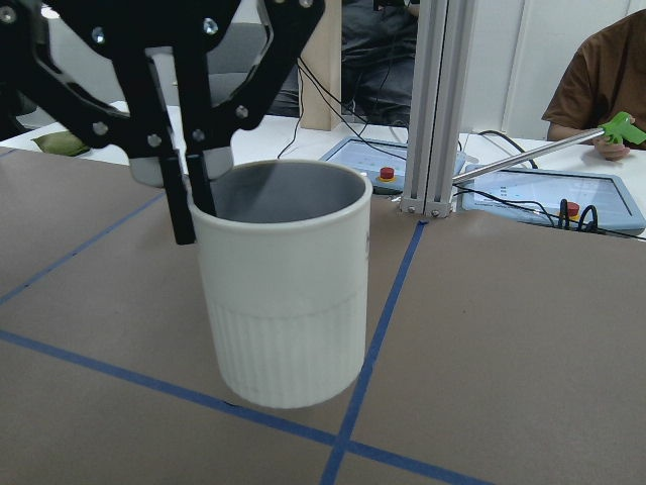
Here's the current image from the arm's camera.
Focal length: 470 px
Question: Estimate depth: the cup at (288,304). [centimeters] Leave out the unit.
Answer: 21

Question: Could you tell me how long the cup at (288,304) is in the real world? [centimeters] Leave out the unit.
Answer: 13

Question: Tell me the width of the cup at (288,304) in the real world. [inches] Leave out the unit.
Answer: 3

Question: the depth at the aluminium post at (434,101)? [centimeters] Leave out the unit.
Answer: 57

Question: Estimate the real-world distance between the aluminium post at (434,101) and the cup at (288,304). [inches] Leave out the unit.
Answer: 17

